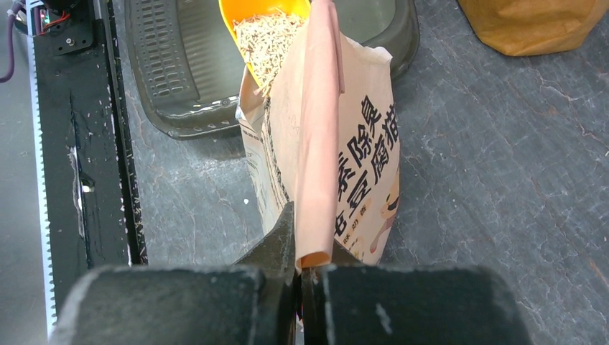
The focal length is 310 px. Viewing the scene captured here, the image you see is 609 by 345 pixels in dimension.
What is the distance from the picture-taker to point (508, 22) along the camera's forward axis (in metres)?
0.374

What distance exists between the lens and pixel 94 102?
1.537ft

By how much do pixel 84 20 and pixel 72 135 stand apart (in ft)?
0.621

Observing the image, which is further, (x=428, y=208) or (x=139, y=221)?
(x=139, y=221)

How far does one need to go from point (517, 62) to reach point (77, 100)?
638mm

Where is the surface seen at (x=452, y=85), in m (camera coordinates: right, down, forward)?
(0.201, -0.118, 0.416)

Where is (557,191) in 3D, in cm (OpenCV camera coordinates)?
(31.5, 2.3, 37.9)

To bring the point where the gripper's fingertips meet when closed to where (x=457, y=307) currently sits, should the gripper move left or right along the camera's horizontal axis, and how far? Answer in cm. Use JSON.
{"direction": "right", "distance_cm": 1.8}

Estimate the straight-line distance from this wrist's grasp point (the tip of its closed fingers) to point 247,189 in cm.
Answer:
28.2

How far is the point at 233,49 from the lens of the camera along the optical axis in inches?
15.76

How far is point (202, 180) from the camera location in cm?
43.0

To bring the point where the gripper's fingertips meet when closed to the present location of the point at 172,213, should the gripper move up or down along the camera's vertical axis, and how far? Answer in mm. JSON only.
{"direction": "down", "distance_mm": 38}

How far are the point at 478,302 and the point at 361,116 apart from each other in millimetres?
140

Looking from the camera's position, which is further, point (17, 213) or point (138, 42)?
point (17, 213)

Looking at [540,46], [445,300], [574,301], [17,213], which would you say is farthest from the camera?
[17,213]

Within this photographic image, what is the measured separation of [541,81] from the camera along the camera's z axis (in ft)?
1.326

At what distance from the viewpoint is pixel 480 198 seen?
387 millimetres

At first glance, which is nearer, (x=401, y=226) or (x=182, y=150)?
(x=401, y=226)

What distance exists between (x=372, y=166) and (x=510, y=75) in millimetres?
348

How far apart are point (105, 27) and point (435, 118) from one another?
528 mm

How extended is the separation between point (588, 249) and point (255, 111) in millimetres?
420

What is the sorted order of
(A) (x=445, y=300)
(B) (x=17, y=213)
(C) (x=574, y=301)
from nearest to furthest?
(A) (x=445, y=300)
(C) (x=574, y=301)
(B) (x=17, y=213)

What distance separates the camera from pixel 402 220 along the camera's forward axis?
39.2 cm

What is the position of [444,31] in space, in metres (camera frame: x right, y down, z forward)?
(0.199, -0.198, 0.431)

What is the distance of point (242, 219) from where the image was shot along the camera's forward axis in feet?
1.359

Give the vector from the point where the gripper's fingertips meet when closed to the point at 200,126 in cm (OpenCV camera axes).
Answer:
(-12.0, -7.3, 21.9)

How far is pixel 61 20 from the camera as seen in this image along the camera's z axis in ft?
1.607
